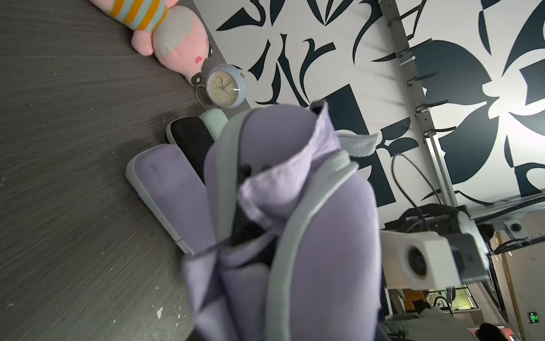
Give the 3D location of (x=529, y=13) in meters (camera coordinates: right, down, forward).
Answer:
(0.594, -0.340, 0.455)

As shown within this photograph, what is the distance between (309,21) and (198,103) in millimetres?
393

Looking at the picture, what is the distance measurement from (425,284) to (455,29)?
0.646 meters

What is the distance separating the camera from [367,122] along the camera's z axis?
0.664m

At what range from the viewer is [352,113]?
0.667 metres

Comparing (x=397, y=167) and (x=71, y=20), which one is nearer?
(x=71, y=20)

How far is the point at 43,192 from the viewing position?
0.228m

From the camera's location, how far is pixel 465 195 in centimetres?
65.4

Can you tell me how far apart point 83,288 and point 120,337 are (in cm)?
6.3

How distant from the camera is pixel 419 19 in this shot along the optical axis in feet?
1.702

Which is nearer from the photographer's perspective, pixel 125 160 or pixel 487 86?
pixel 125 160

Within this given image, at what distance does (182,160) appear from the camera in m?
0.325

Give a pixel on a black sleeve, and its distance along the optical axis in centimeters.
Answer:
[192,136], 37.4 centimeters

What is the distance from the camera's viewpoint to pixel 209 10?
2.188 ft

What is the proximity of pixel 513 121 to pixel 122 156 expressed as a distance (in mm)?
900

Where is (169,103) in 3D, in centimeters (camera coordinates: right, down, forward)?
(-19.1, -11.7, 40.7)

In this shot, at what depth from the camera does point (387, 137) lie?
664 mm

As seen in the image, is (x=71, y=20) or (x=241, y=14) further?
(x=241, y=14)
